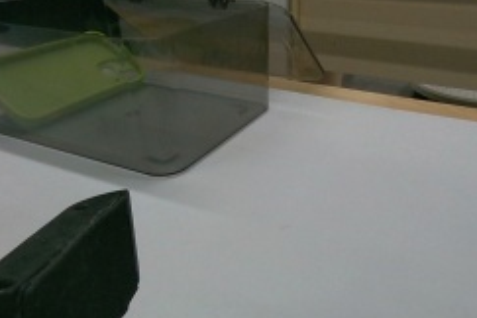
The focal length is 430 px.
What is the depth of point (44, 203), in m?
0.278
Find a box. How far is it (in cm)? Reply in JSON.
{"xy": [108, 75], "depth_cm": 27.4}
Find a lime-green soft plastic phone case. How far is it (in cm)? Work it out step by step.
Location: (46, 79)
Opposite edges: (48, 44), (67, 113)
Size in pixels = √((67 - 48)² + (113 - 44)²) = 72 px
Physical size ≈ 4.8 cm
Depth = focal length × physical size / size in pixels = 430 × 4.8 / 72 = 28.7 cm
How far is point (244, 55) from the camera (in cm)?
34.9
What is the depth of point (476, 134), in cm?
37.1
